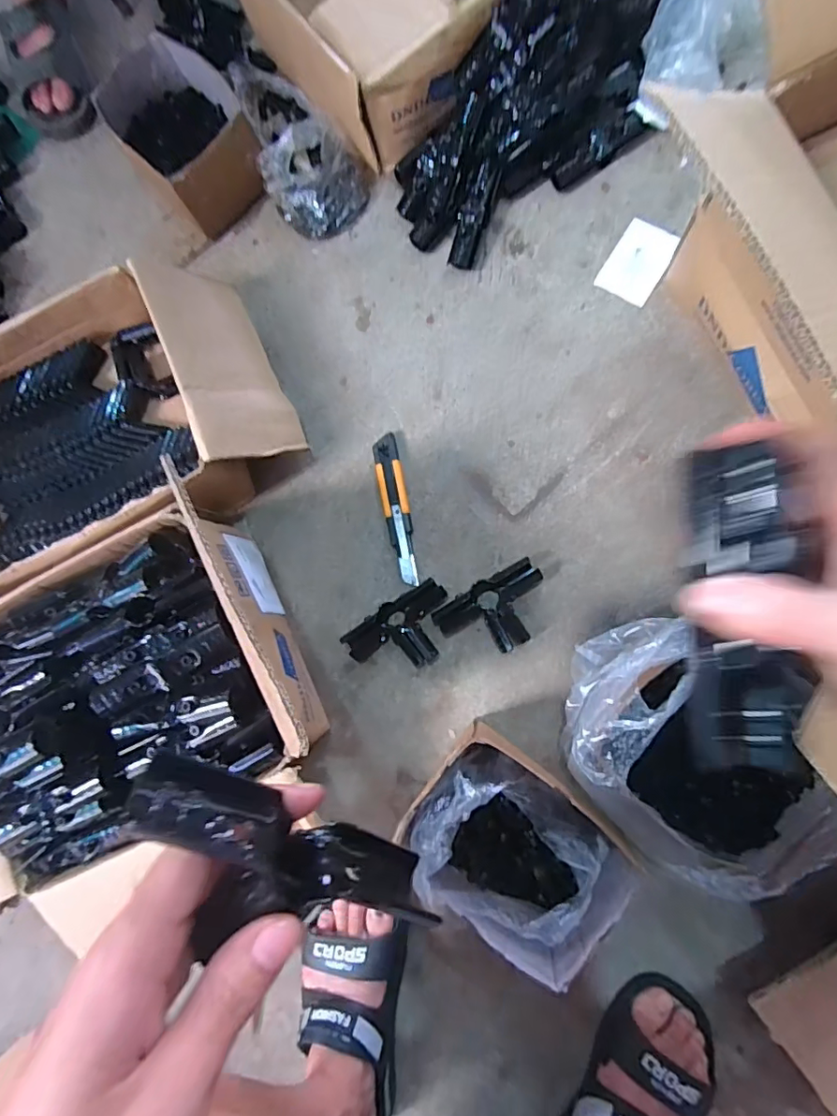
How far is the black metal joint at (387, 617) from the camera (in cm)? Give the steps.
Opposite edges: (347, 650), (447, 594)
True size across the line of sight ~ 13.4 cm
Size in the image = sqrt((447 - 347)**2 + (650 - 594)**2) = 115 px
Focal length ~ 540 px
Distance from the camera = focal length * true size / size in the image = 540 * 13.4 / 115 = 62.9 cm
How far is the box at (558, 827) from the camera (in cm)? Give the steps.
Opposite edges: (422, 791), (610, 930)
True size across the line of sight ~ 23.9 cm
Size in the image = sqrt((610 - 422)**2 + (930 - 791)**2) = 234 px
Distance from the camera = focal length * true size / size in the image = 540 * 23.9 / 234 = 55.2 cm
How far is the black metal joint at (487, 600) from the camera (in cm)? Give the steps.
Opposite edges: (442, 635), (539, 569)
True size across the line of sight ~ 13.6 cm
Size in the image = sqrt((539 - 442)**2 + (635 - 569)**2) = 117 px
Distance from the camera = focal length * true size / size in the image = 540 * 13.6 / 117 = 62.8 cm
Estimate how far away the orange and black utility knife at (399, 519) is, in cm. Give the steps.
Opposite edges: (381, 437), (413, 587)
True size across the line of sight ~ 19.0 cm
Size in the image = sqrt((413 - 381)**2 + (587 - 437)**2) = 153 px
Distance from the camera = focal length * true size / size in the image = 540 * 19.0 / 153 = 67.1 cm
